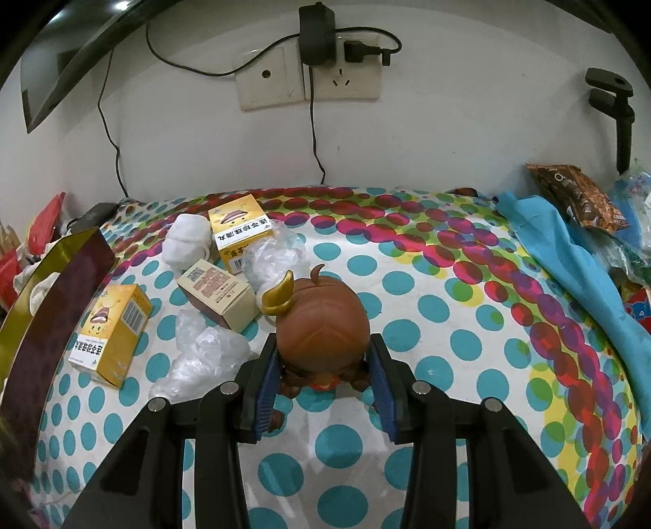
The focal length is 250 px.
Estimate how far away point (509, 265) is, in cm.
18.8
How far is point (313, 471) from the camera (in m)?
0.099
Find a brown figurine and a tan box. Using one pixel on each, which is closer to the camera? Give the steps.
Brown figurine: at (322, 320), depth ≈ 9.4 cm
Tan box: at (222, 296), depth ≈ 15.2 cm
Compare the depths: 9.4 < 15.2
Closer to the camera: brown figurine
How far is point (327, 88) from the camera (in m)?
0.225
